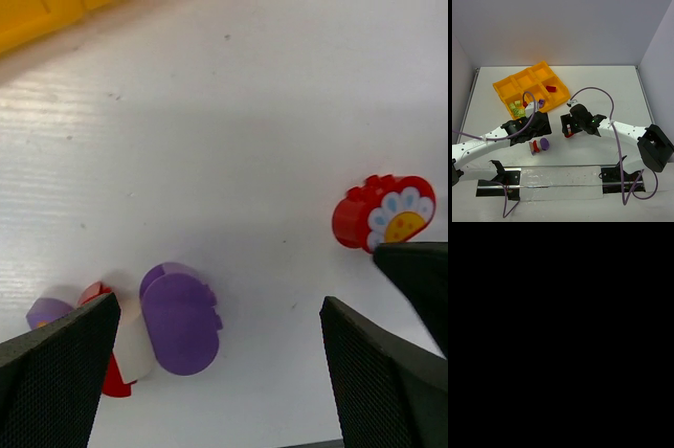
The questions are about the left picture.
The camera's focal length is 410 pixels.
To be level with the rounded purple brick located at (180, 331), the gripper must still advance 3 cm.
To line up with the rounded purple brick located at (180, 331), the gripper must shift left.
